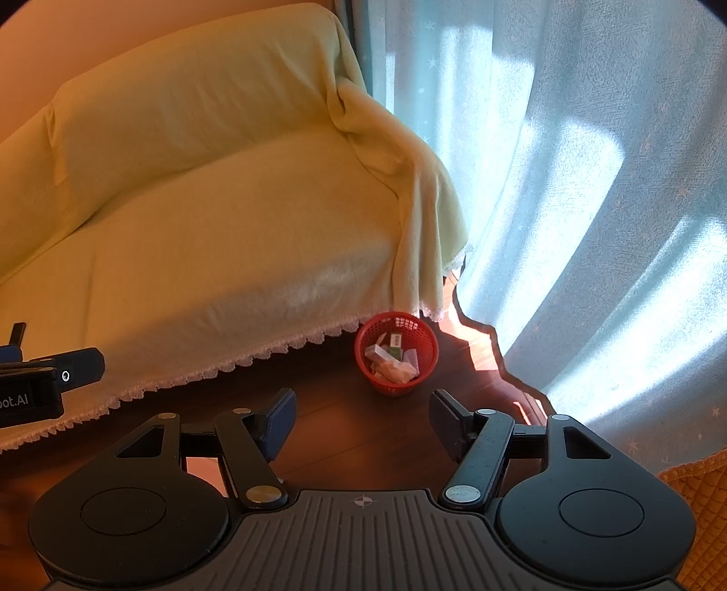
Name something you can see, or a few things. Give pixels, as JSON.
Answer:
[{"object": "small red mesh basket", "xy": [396, 353]}, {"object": "lace hem", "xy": [262, 353]}, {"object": "orange quilted cushion", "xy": [700, 500]}]

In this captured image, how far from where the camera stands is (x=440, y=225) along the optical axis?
530 millimetres

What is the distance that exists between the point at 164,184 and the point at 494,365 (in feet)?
2.565

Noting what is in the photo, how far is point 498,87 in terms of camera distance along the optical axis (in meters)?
0.372

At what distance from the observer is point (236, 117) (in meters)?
0.542

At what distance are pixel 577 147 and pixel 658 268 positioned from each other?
15.7cm

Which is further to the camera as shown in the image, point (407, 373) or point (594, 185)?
point (407, 373)

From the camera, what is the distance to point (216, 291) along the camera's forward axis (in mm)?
482

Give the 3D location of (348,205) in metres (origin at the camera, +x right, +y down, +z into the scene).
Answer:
(-0.035, -0.191, 0.540)

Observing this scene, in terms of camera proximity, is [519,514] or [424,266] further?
[424,266]

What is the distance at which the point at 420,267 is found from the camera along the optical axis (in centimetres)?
58.5

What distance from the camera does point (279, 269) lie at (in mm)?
503

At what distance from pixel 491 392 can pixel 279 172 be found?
59.9 cm

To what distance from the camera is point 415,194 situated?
487 millimetres

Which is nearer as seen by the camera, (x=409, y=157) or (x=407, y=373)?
(x=409, y=157)

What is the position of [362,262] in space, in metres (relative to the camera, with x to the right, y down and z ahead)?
(-0.013, -0.095, 0.549)

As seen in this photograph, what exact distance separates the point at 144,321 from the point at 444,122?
2.060ft

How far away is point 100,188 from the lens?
0.501 meters
